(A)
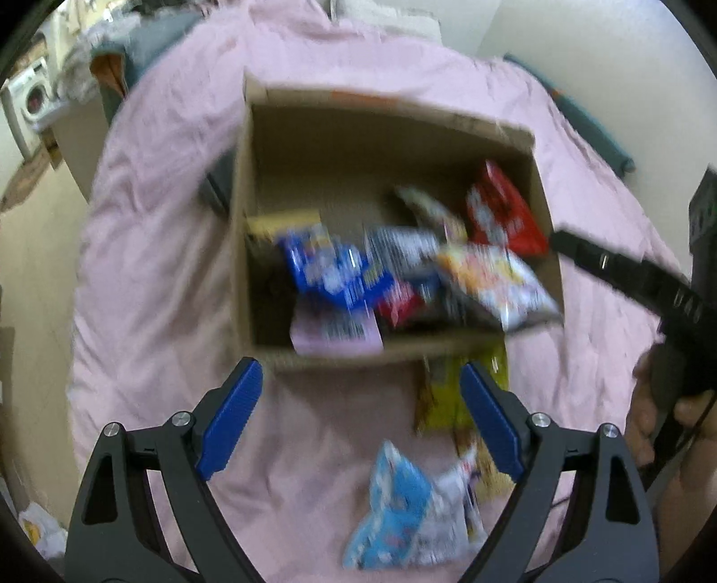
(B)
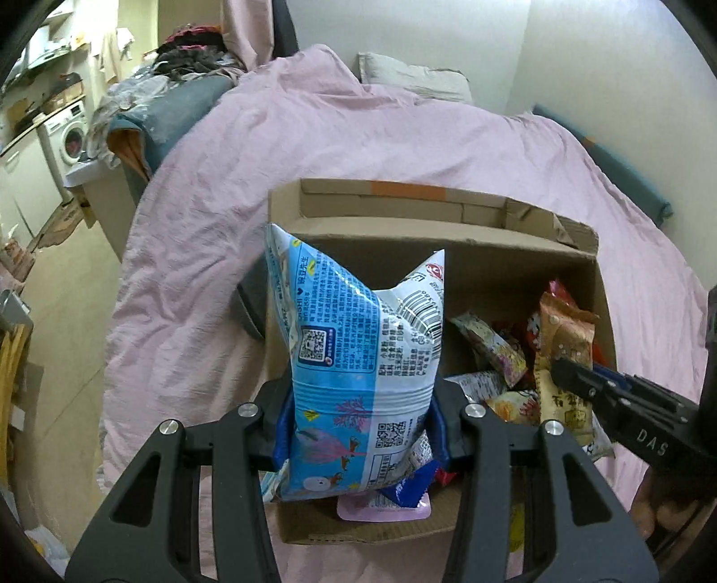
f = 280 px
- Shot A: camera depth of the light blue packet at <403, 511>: 135 mm
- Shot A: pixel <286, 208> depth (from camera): 253 mm
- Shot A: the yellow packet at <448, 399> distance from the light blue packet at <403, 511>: 103 mm
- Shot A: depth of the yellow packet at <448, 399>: 211 mm
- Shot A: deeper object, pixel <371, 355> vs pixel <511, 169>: Pixel <511, 169>
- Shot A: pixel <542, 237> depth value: 227 mm
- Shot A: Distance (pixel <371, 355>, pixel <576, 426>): 322 mm
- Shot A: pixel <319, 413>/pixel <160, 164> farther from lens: Pixel <160, 164>
